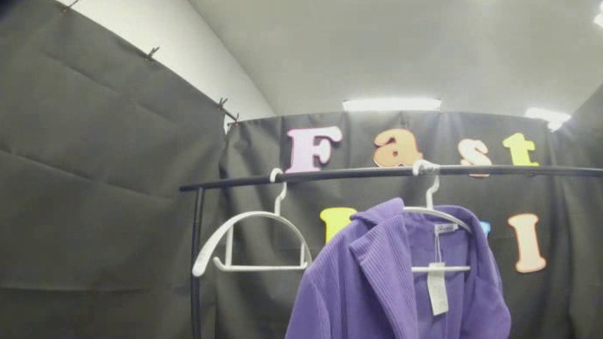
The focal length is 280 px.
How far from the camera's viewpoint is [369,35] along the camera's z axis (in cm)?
235.8

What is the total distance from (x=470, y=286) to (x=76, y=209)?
1069mm

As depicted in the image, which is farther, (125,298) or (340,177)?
(125,298)

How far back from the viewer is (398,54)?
2503 millimetres

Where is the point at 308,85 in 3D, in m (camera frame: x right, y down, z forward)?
(0.073, -1.171, 3.223)

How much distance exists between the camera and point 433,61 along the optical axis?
2.465m

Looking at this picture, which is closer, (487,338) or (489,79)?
(487,338)

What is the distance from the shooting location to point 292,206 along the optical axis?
125.8 centimetres

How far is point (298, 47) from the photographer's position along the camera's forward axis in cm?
265.8

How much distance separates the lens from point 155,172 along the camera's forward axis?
104.3cm

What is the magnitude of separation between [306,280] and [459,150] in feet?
3.860

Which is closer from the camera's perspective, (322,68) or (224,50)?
(224,50)

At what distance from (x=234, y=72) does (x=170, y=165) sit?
6.026 feet

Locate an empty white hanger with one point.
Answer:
[251,239]

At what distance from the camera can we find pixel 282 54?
2.774m

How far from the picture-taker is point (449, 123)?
1279 millimetres

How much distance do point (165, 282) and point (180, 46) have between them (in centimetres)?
188.6

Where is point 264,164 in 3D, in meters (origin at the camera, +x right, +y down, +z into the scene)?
(-0.194, -0.032, 1.445)

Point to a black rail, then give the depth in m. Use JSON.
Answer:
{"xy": [402, 172], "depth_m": 0.459}
